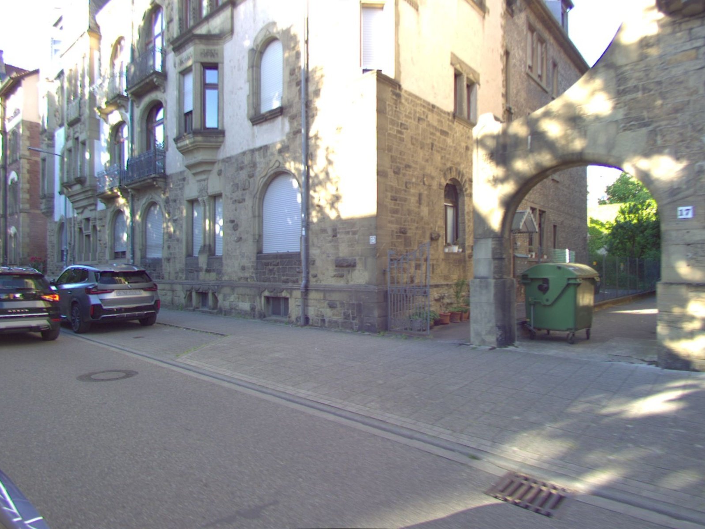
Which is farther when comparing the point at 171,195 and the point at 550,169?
the point at 171,195

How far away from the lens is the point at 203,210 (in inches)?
558

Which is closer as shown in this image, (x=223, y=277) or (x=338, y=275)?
(x=338, y=275)

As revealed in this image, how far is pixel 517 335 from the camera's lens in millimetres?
7881

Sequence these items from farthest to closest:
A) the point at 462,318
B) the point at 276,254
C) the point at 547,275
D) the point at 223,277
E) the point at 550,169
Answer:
the point at 223,277, the point at 276,254, the point at 462,318, the point at 547,275, the point at 550,169

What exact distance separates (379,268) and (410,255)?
121cm

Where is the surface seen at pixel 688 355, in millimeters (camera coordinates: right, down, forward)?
(4464, 1169, 5912)

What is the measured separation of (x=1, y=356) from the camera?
25.2 ft

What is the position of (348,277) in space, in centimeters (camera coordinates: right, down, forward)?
(-9, 29, 988)

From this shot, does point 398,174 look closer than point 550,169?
No

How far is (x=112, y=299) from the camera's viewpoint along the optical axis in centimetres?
1021

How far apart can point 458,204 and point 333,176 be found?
424cm

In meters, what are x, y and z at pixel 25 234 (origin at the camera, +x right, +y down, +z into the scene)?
(-21.90, -1.95, 29.15)

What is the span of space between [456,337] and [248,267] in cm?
636

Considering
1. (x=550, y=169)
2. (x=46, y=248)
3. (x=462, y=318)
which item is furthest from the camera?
(x=46, y=248)

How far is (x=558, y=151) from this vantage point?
7025 mm

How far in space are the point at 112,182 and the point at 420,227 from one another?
46.0 feet

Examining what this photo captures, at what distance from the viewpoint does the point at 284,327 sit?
35.7 feet

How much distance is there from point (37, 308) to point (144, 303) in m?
2.66

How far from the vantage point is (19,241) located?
29313 millimetres

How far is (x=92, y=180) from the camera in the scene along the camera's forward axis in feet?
64.8

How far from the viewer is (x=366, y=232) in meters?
9.55

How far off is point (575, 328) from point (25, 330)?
32.8 feet
